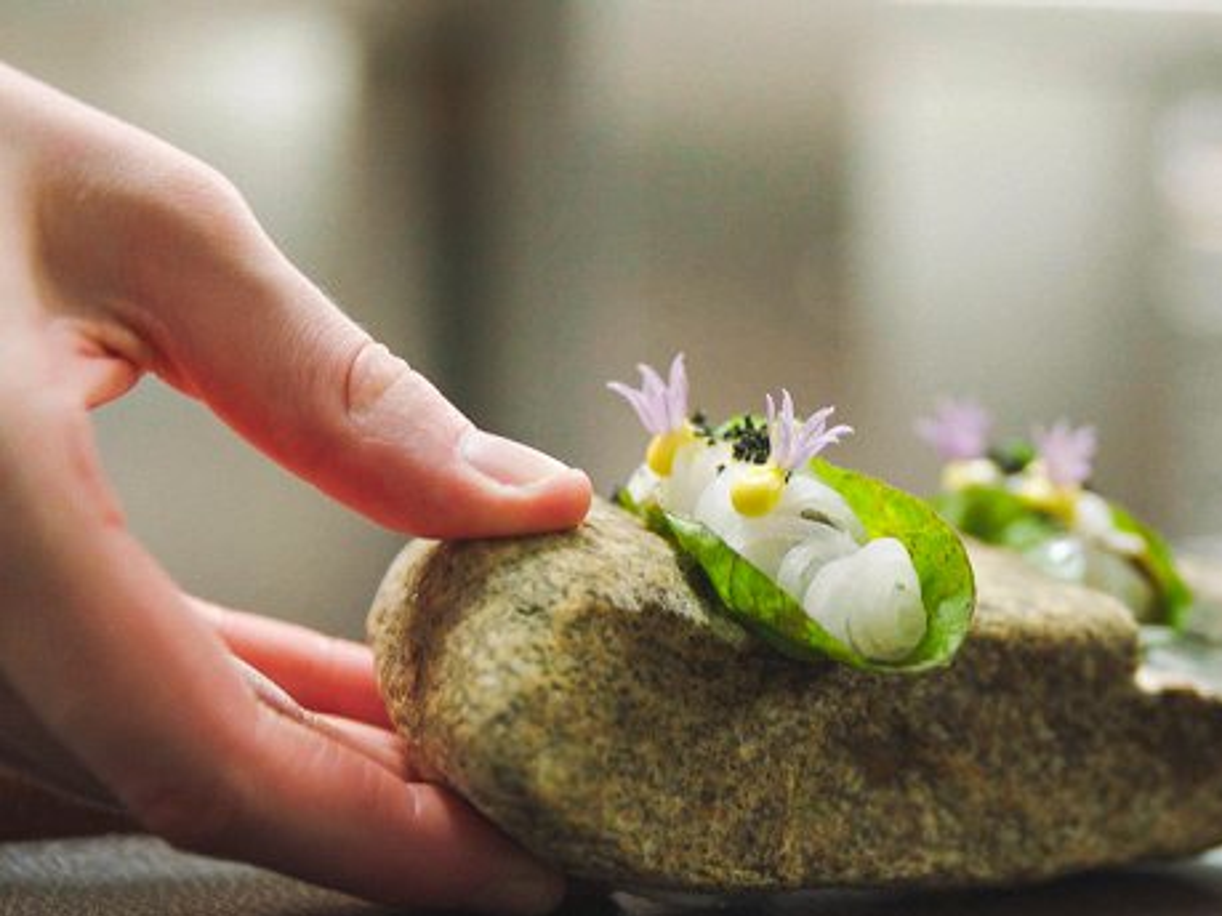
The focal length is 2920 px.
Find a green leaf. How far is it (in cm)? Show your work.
Pixel: (879, 523)
Opposite edges: (650, 520), (973, 584)
Apparent span = sqrt((973 - 650)**2 + (584 - 520)**2) = 329 px
Actual span ~ 5.0 cm
Distance from the camera = focal length * actual span / apparent span = 2920 * 5.0 / 329 = 44.4 cm
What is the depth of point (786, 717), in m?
0.446
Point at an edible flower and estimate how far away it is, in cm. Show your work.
Pixel: (784, 454)
Opposite edges: (738, 509), (826, 406)
Apparent span = sqrt((826 - 738)**2 + (509 - 406)**2) = 135 px
Actual span ~ 2.1 cm
Distance from the camera = focal length * actual span / apparent span = 2920 * 2.1 / 135 = 45.4 cm
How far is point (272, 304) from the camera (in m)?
0.427
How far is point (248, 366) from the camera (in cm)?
42.8
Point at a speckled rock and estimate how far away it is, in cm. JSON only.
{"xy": [842, 746], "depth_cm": 45.2}
